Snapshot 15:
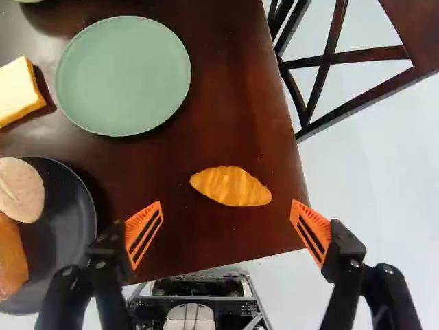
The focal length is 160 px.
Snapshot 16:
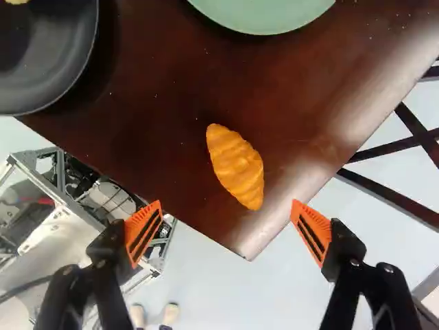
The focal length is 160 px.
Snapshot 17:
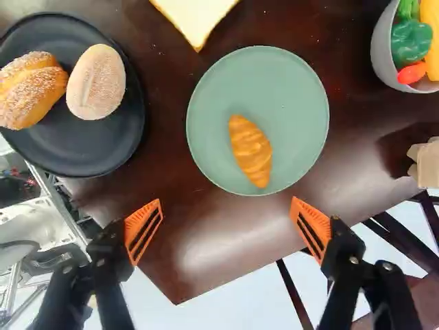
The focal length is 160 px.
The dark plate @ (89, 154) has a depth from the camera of 29.7 cm.
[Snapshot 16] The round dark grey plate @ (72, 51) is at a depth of 19.6 cm.
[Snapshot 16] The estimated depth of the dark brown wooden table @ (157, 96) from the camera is 22.5 cm.
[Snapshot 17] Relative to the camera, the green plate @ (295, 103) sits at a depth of 29.1 cm.
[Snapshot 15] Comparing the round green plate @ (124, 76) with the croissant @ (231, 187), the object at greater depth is the round green plate.
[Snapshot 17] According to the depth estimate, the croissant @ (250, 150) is 27.7 cm from the camera.
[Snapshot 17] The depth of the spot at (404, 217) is 131.2 cm.
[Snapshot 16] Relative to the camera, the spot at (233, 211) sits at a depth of 28.1 cm.
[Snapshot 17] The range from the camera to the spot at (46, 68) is 21.8 cm.
